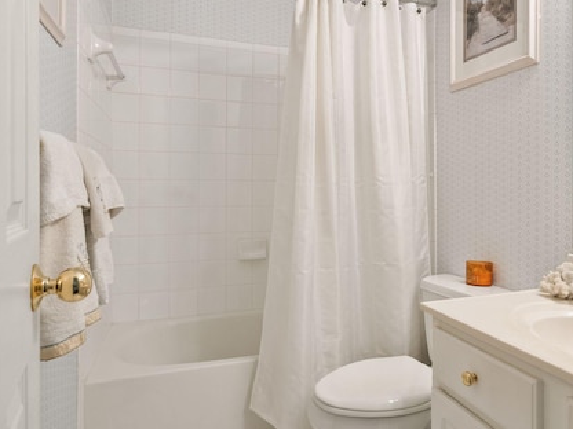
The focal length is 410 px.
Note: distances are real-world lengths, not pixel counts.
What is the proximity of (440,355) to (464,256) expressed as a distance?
2.60ft

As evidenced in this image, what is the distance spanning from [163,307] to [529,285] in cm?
183

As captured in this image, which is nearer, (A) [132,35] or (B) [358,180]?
(B) [358,180]

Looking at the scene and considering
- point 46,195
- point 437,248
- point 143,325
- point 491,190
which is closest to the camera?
point 46,195

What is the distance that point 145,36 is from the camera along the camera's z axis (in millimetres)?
2290

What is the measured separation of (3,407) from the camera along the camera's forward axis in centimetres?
50

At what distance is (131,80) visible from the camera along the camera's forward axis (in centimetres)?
227

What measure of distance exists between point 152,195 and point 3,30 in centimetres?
188

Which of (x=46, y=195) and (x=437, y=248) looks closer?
(x=46, y=195)

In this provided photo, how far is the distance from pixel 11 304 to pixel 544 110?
1457 mm

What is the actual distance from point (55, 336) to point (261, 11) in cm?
217

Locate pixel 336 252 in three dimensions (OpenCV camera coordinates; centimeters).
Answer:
(22, 16, 170)

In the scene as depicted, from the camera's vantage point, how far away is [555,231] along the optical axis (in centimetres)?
125

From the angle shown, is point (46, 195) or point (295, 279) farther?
point (295, 279)

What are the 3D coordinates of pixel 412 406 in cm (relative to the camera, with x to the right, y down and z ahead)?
(40, 60, 127)

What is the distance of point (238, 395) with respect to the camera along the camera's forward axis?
1.81 metres

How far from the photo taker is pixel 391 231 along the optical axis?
1724 millimetres

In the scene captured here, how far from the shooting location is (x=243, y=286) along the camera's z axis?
247cm

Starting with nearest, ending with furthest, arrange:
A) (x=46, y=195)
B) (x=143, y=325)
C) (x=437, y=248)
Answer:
(x=46, y=195) → (x=437, y=248) → (x=143, y=325)

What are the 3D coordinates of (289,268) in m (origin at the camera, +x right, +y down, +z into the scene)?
(0.02, 0.21, 1.66)

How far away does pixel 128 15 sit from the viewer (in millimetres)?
2271

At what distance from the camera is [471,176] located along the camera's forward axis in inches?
63.5

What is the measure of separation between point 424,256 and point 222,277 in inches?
46.7
